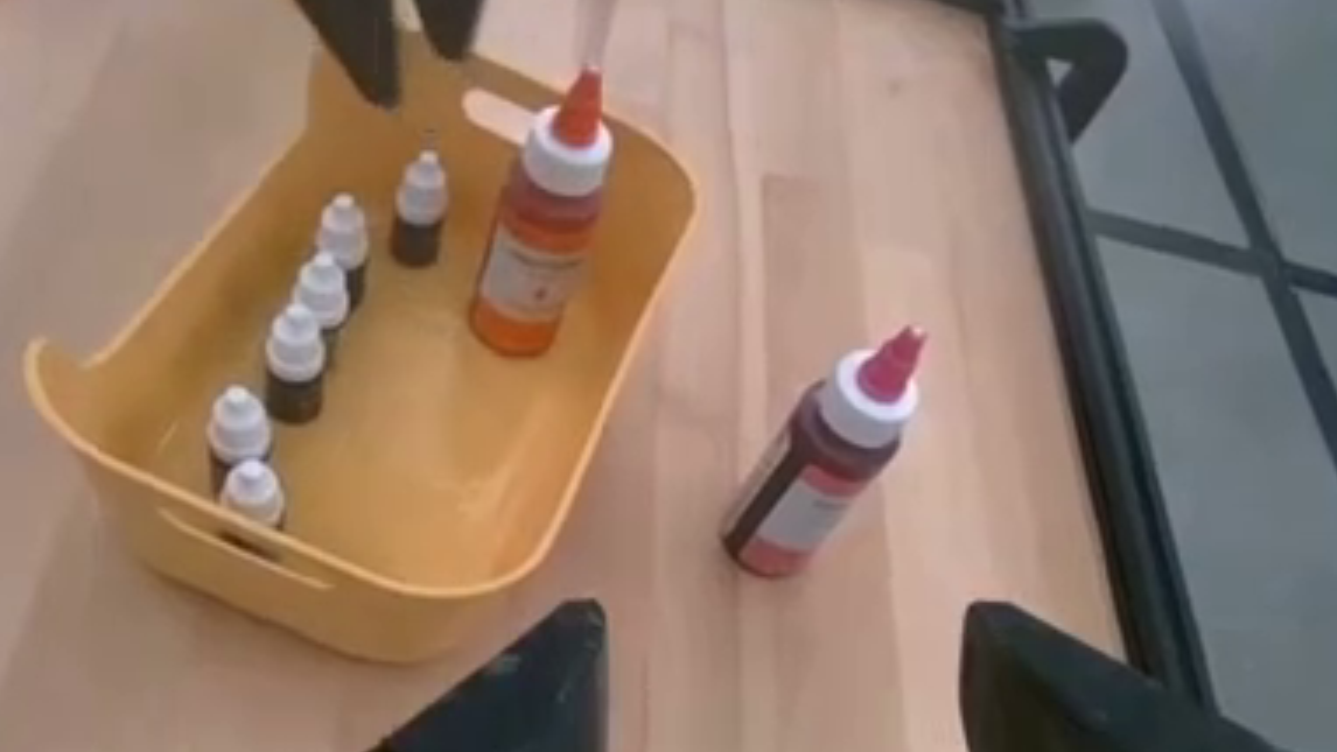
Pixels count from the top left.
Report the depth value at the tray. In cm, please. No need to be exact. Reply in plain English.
The tray is at a depth of 39 centimeters.

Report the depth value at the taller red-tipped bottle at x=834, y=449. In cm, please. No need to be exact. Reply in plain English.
The taller red-tipped bottle at x=834, y=449 is at a depth of 36 centimeters.

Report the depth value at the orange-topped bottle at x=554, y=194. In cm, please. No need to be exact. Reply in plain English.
The orange-topped bottle at x=554, y=194 is at a depth of 37 centimeters.

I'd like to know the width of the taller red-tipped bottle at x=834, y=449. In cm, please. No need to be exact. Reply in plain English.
Measured across, the taller red-tipped bottle at x=834, y=449 comes to 3 centimeters.

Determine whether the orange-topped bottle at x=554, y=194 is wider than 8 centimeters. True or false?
False

